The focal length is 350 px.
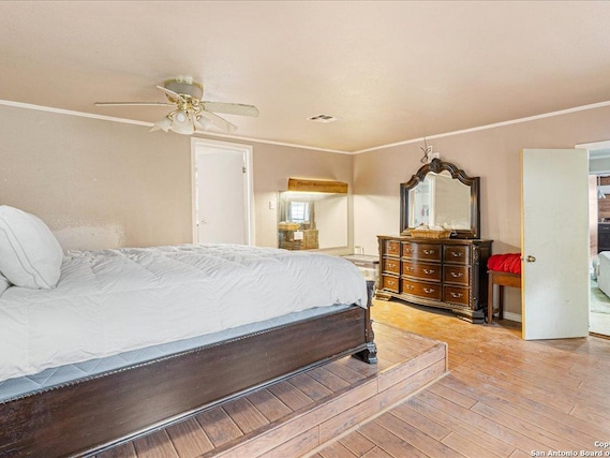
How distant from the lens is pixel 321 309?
2.36 metres

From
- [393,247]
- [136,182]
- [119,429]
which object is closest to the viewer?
[119,429]

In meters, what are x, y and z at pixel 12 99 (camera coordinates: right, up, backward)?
(-2.64, 1.17, -3.18)

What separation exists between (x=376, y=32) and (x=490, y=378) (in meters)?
2.62

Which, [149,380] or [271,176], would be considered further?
[271,176]

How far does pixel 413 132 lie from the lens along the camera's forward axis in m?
4.57

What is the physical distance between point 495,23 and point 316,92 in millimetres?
1483

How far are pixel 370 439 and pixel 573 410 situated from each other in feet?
4.47

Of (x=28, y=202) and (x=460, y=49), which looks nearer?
(x=460, y=49)

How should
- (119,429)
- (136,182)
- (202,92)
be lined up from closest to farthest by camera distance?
(119,429), (202,92), (136,182)

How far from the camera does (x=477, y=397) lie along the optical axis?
94.8 inches

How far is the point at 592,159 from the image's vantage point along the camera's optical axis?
23.1 ft

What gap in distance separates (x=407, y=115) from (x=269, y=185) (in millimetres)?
2185

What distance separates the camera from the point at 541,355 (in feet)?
10.1

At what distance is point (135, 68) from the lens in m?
2.53

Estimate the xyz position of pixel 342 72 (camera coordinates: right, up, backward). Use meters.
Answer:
(0.29, 1.19, -2.62)

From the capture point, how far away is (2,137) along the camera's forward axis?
324 cm

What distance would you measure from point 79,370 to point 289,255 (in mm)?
1298

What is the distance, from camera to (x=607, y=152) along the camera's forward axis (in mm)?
6578

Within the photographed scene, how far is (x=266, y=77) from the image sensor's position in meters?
2.72

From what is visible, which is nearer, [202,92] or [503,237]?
[202,92]

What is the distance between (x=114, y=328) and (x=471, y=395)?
233cm

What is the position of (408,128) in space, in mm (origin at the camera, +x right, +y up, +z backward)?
(1310, 1267, -4325)
